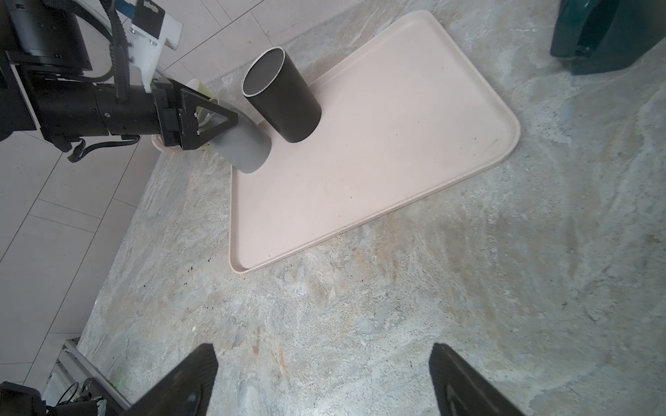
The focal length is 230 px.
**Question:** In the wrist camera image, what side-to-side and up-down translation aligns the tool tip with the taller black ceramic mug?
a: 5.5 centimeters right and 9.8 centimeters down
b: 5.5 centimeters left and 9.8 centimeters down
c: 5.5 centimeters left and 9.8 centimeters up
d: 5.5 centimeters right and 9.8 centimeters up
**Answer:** c

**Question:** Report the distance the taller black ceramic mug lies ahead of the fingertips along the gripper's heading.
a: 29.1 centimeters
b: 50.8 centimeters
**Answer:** a

